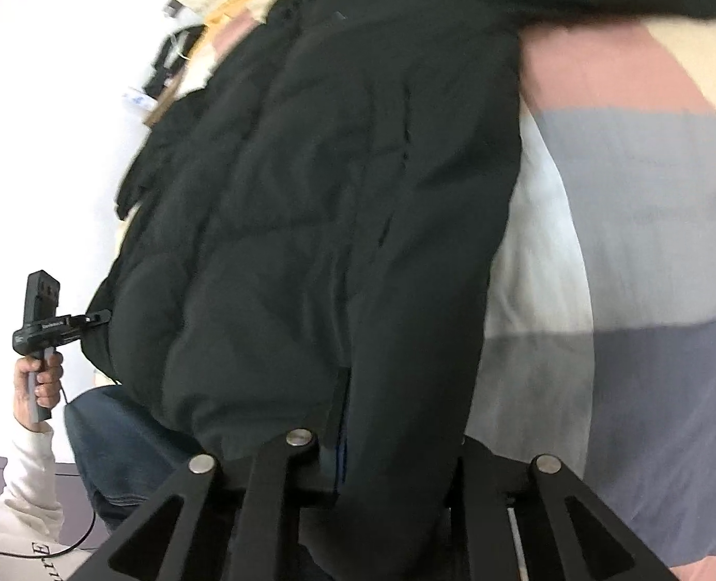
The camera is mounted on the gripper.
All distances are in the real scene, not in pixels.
What's the length of the vector from pixel x=554, y=376 to pixel x=587, y=122?
Answer: 17.7 centimeters
Need depth of pixel x=255, y=82 from the camera.
Answer: 31.0 centimeters
nearer the camera? pixel x=554, y=376 or pixel x=500, y=65
Answer: Pixel x=554, y=376
What's the distance between pixel x=361, y=139 and pixel x=606, y=292?
Answer: 18.4 centimeters
If I drew a straight line from pixel x=527, y=440 to pixel x=255, y=82, how long would it be?
Answer: 43.2 centimeters
